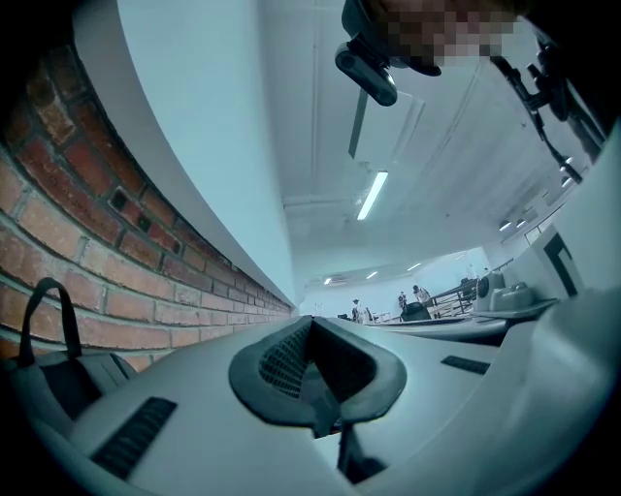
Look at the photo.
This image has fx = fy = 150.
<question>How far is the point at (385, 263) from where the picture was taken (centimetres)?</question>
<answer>340.6 cm</answer>
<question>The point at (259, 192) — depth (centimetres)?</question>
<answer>76.3 cm</answer>
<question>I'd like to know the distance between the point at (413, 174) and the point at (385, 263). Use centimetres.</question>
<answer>211.0 cm</answer>
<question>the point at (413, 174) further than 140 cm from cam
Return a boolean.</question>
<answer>true</answer>
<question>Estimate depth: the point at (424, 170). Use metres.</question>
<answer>2.265 m</answer>
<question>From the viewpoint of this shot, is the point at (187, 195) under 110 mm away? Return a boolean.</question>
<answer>false</answer>
